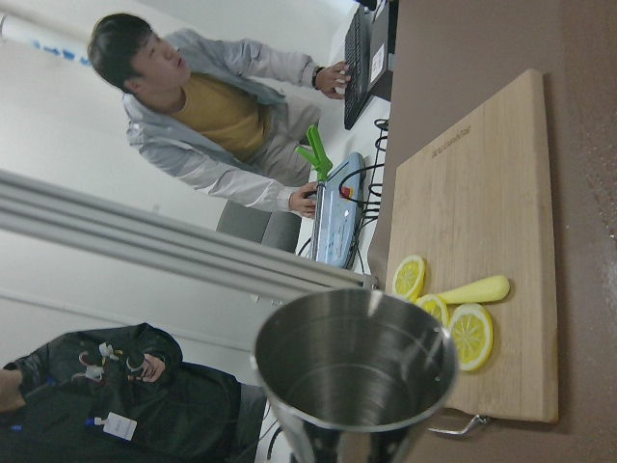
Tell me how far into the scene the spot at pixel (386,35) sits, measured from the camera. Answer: approximately 991 millimeters
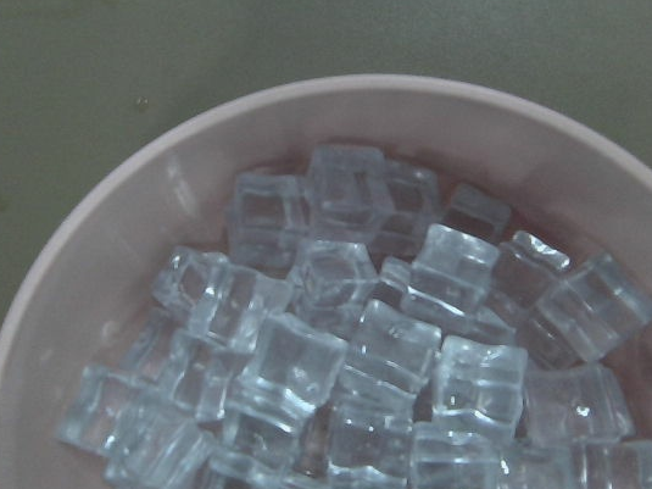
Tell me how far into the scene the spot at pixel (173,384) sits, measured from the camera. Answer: approximately 176 millimeters
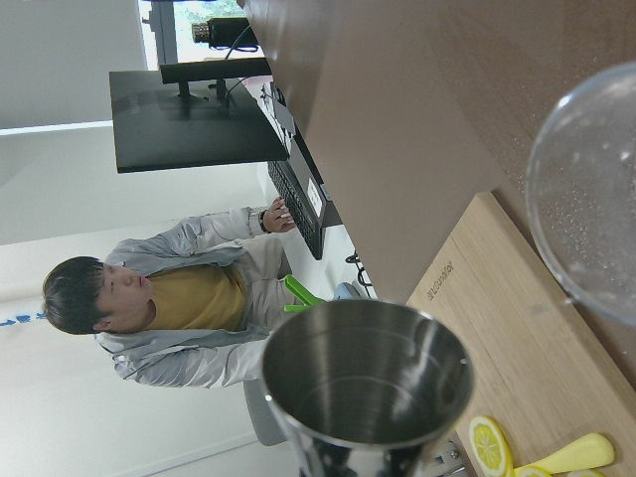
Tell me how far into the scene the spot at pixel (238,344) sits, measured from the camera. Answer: approximately 1496 millimeters
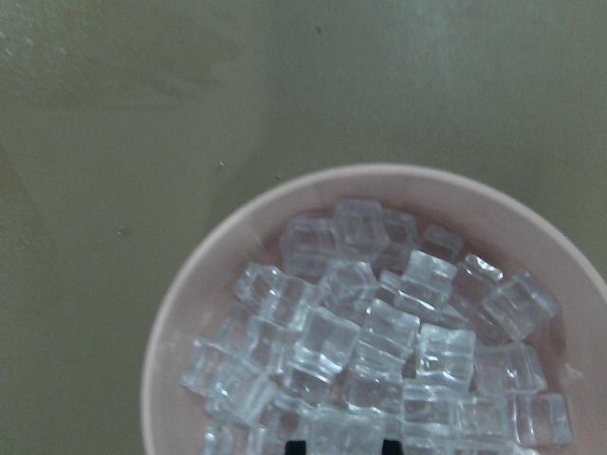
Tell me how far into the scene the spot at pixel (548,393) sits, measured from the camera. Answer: approximately 203 millimeters
